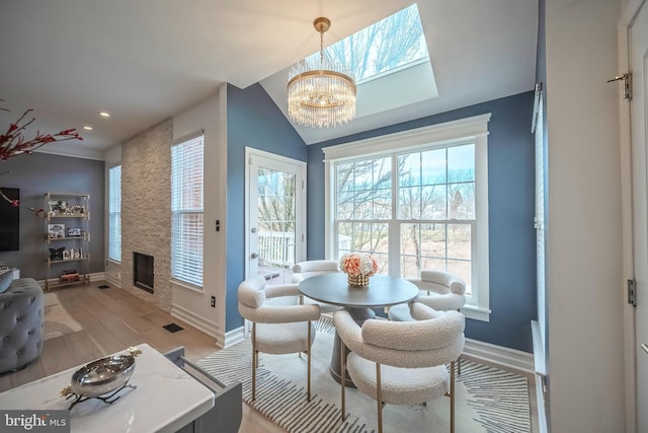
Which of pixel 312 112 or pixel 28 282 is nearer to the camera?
pixel 312 112

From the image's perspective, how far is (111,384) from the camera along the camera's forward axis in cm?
70

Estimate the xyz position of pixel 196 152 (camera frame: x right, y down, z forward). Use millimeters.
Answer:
(-1561, -784, 3150)

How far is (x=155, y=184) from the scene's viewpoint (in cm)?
381

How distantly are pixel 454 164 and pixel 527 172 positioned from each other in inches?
24.1

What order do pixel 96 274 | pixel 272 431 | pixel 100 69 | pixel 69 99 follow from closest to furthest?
pixel 272 431, pixel 100 69, pixel 69 99, pixel 96 274

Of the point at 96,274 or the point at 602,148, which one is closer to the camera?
the point at 602,148

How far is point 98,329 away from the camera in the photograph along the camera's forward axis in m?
3.04

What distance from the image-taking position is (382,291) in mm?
2008

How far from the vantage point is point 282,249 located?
340 cm

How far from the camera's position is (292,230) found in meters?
3.54

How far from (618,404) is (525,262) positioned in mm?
1335

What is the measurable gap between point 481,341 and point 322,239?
6.92 feet

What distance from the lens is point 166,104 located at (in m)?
3.23

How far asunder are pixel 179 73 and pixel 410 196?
2.73m

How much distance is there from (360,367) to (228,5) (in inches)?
97.8

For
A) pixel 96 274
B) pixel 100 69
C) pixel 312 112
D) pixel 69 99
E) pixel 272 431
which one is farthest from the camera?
pixel 96 274

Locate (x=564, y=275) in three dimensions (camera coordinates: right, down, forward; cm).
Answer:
(109, 27, 117)

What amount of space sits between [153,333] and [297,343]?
7.02ft

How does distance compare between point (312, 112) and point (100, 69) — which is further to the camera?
point (100, 69)

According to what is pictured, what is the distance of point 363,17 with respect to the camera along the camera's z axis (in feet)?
6.16

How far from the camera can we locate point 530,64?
2078 millimetres

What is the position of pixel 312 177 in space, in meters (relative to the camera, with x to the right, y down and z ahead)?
(-0.17, -0.56, 3.74)
